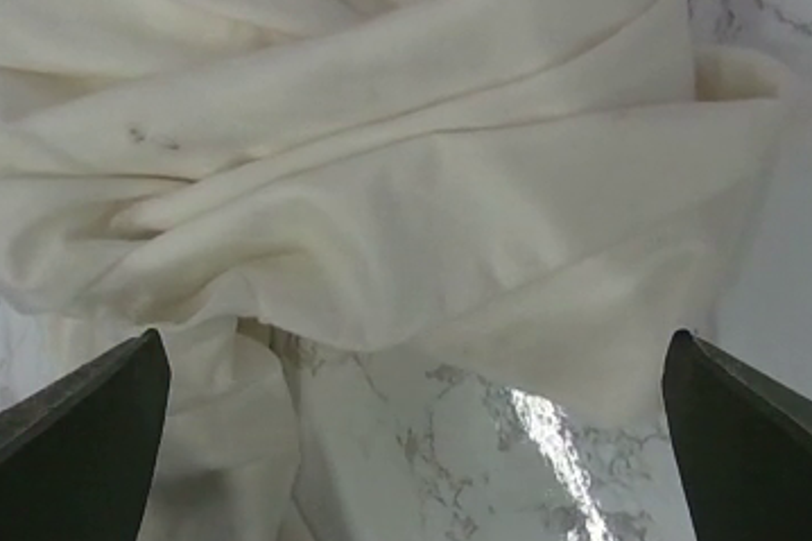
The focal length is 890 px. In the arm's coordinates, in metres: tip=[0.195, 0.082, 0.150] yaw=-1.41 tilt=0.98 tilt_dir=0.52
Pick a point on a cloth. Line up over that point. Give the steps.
Cloth: at (349, 98)
Where the gripper would land: (623, 316)
Offset right in the image ≈ -0.055 m
Offset up in the image ≈ 0.061 m
Image right, in the arm's axes = (cos(yaw), sin(yaw)) = (cos(-1.41), sin(-1.41)) = (0.160, -0.987)
Image up, in the arm's axes = (-sin(yaw), cos(yaw)) = (0.987, 0.160)
Move = offset right × image right + offset up × image up = -0.055 × (0.160, -0.987) + 0.061 × (0.987, 0.160) = (0.051, 0.064) m
New position = tip + move = (0.195, 0.082) + (0.051, 0.064) = (0.246, 0.146) m
Distance to move = √(0.051² + 0.064²) = 0.082 m
Lined up already (within 0.02 m)? 0.082 ≥ 0.02, so no
